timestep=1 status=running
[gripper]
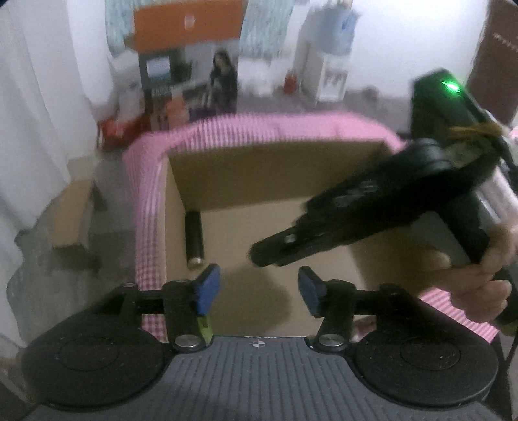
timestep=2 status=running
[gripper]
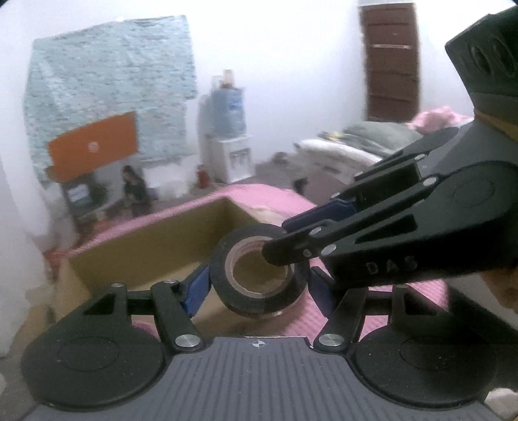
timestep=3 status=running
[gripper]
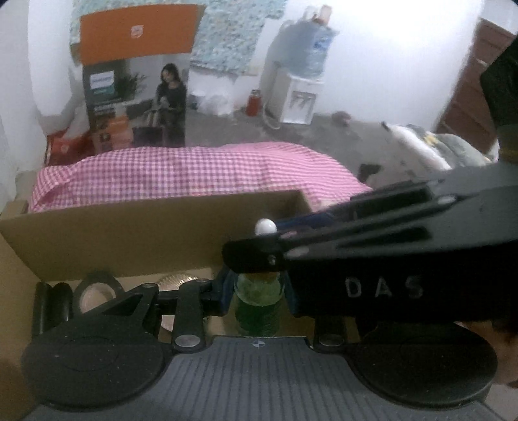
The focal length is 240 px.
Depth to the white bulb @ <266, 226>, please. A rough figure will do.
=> ~126 mm
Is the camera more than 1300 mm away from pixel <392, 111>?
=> yes
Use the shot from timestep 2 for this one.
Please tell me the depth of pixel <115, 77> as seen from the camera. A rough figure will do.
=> ~1215 mm
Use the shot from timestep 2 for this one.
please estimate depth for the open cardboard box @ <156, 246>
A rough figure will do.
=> ~383 mm
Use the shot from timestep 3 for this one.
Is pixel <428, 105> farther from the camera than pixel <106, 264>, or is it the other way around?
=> pixel <428, 105>
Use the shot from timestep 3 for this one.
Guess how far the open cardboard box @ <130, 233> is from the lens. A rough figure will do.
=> ~192 mm
